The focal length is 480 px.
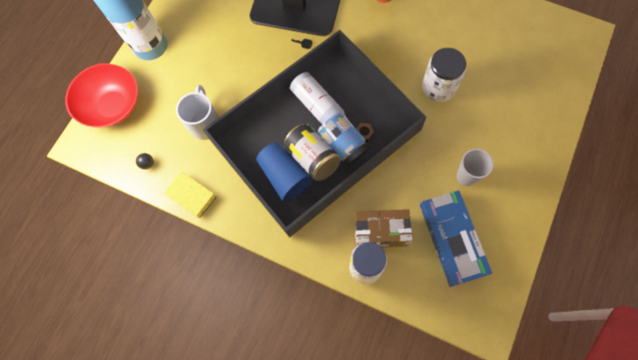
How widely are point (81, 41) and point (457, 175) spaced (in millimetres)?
1783

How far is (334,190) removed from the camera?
1024 mm

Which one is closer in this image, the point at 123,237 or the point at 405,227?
the point at 405,227

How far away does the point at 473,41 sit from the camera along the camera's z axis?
119.8 cm

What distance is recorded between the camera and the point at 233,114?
3.633 ft

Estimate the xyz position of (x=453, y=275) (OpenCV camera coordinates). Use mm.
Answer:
(280, 199, 996)

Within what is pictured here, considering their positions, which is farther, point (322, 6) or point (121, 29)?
point (322, 6)

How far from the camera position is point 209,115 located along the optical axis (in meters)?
1.075

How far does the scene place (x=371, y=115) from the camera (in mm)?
1149

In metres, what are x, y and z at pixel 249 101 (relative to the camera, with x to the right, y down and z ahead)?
(-0.158, -0.180, 1.111)

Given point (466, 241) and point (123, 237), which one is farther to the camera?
point (123, 237)

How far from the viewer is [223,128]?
3.703ft

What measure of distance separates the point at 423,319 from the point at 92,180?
1458 millimetres

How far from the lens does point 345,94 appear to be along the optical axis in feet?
3.833

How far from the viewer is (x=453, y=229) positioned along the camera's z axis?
40.32 inches

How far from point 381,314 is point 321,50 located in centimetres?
99.7

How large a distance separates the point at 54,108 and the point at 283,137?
1345 millimetres
